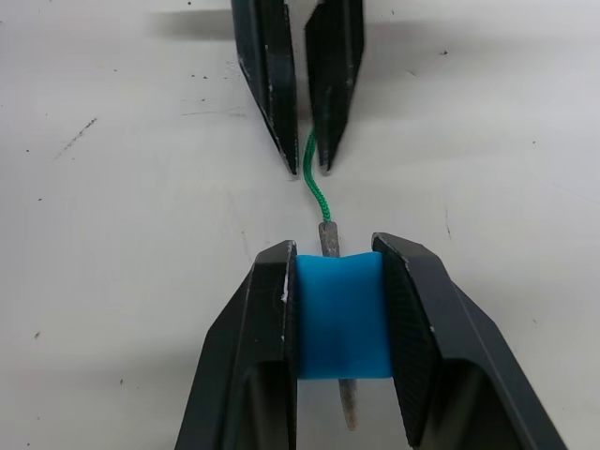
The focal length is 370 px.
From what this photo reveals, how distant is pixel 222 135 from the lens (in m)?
0.13

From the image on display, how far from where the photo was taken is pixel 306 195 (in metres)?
0.12

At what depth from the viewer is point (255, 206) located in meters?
0.12

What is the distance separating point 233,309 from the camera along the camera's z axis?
2.76 inches

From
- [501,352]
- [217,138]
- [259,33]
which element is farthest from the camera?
[217,138]

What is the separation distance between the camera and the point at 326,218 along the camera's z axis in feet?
0.39

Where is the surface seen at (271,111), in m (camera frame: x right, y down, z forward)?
(-0.009, -0.034, 0.111)

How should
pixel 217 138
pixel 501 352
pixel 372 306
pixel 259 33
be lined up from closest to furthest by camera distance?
pixel 501 352 < pixel 372 306 < pixel 259 33 < pixel 217 138

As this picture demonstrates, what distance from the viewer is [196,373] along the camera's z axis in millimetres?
61

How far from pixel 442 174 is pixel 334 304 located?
0.236 feet

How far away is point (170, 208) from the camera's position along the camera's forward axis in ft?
0.39

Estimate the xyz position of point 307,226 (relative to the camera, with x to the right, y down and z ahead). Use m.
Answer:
(0.003, 0.001, 0.119)

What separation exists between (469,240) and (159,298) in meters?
0.10

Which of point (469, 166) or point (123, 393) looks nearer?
point (123, 393)

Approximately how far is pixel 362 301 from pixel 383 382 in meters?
0.03

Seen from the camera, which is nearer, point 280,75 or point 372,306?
point 372,306

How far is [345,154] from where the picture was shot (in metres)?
0.13

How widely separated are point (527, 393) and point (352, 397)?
0.05 metres

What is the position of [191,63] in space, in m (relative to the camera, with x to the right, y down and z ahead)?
(-0.042, -0.061, 0.141)

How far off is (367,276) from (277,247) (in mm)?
23

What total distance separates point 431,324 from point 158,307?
0.260ft

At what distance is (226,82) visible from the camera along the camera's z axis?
13.8 centimetres

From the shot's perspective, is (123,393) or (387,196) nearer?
(123,393)
